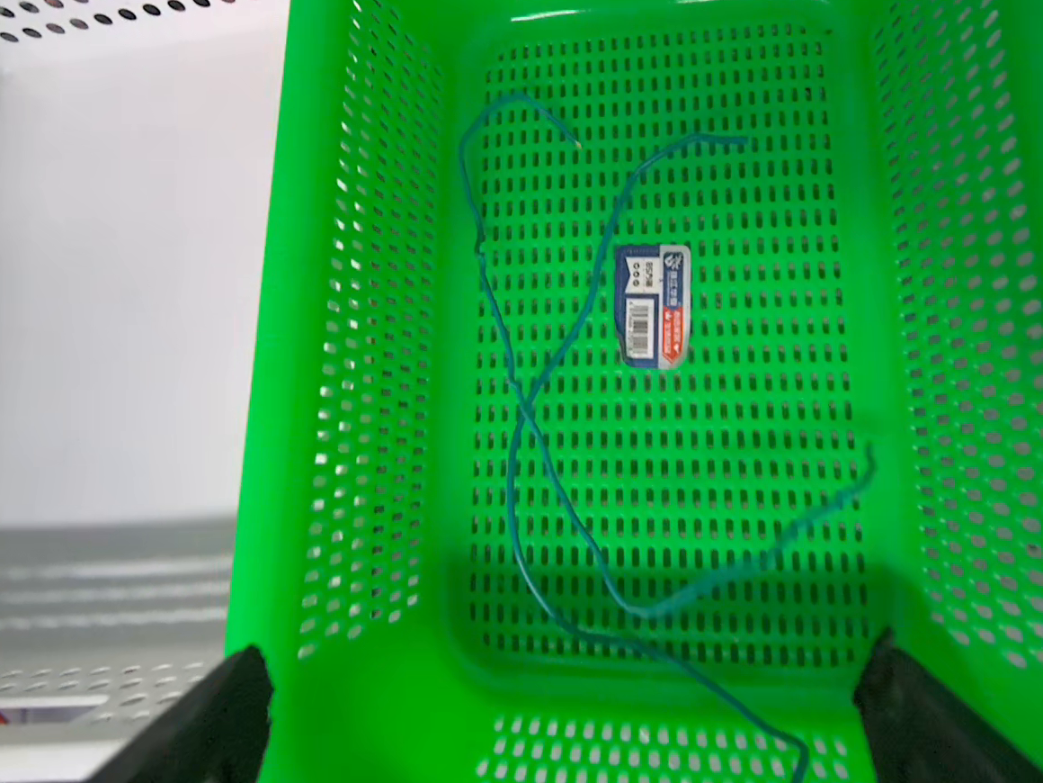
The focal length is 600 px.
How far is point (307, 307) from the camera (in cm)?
20.7
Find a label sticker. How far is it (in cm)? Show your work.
Location: (652, 269)
Opposite edges: (652, 246), (652, 368)
Span in the image = 368 - 246 = 122 px
Actual span ≈ 5.4 cm
Depth = focal length × actual span / span in the image = 600 × 5.4 / 122 = 26.6 cm
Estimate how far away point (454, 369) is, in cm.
28.9
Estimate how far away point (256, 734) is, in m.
0.10
